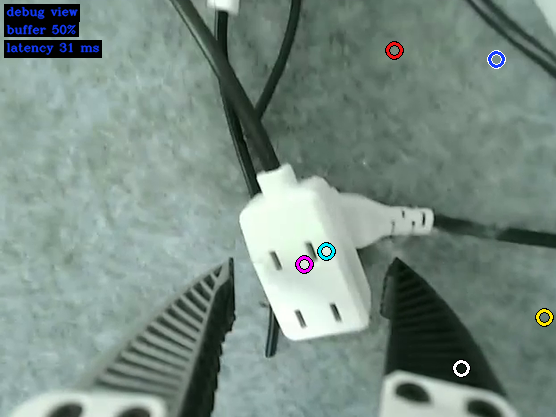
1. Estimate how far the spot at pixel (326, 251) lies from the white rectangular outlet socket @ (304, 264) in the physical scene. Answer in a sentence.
Measured point to point, the white rectangular outlet socket @ (304, 264) and the spot at pixel (326, 251) are 7 mm apart.
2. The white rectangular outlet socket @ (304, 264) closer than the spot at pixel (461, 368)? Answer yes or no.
No.
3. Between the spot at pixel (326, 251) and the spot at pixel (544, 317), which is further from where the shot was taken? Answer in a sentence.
Seen from the camera, of the spot at pixel (544, 317) and the spot at pixel (326, 251) the further one is the spot at pixel (544, 317).
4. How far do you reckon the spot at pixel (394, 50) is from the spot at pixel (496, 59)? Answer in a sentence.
A string stretched from the spot at pixel (394, 50) to the spot at pixel (496, 59) would measure 33 mm.
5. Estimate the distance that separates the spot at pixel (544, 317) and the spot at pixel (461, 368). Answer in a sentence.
The spot at pixel (544, 317) and the spot at pixel (461, 368) sit about 89 mm from each other.
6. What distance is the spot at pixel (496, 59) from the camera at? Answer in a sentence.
The z-distance from the camera to the spot at pixel (496, 59) is 132 mm.
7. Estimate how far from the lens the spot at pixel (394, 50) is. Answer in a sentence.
Seen from the camera, the spot at pixel (394, 50) lies at a depth of 133 mm.
